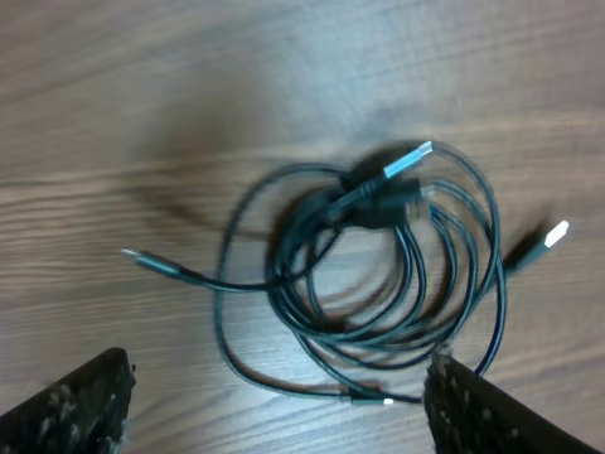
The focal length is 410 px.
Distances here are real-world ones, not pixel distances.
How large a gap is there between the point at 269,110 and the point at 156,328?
0.158 m

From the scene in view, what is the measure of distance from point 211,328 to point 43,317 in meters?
0.109

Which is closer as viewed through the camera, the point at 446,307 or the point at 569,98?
the point at 569,98

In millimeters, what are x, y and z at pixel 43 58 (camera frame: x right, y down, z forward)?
(-140, -91, 214)

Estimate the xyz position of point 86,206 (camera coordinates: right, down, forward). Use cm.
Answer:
(-13.0, -1.2, 23.9)

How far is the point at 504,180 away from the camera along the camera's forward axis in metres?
0.255

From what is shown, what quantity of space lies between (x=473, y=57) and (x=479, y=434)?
0.215 m

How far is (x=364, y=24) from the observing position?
22.2 centimetres

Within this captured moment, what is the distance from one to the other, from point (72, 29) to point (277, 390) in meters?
0.255

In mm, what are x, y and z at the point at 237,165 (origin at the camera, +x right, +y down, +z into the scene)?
(-38, -36, 239)

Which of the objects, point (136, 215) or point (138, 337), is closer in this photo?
point (136, 215)

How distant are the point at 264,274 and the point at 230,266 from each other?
0.87 inches

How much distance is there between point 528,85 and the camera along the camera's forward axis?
0.239 metres

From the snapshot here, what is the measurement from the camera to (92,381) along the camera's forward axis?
2.96 inches

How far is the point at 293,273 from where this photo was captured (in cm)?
25.8

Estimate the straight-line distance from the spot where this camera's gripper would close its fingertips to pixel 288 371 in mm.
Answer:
201

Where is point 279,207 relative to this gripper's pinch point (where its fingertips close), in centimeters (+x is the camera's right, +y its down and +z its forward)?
(-0.9, -4.6, 15.4)

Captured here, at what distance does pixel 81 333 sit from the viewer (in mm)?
263

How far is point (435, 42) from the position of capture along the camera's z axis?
228 mm

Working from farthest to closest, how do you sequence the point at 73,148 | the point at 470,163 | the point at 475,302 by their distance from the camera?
the point at 475,302
the point at 470,163
the point at 73,148

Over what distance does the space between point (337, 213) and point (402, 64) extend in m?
0.091

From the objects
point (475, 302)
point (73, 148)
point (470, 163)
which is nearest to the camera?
point (73, 148)

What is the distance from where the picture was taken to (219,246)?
0.830 feet

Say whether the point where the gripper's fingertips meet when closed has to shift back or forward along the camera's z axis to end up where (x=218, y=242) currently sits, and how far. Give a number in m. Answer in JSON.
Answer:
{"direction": "forward", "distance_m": 0.157}

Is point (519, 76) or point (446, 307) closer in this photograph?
point (519, 76)

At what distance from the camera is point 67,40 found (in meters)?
0.212

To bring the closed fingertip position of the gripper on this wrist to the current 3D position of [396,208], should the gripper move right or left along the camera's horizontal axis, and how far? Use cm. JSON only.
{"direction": "right", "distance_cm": 5.7}
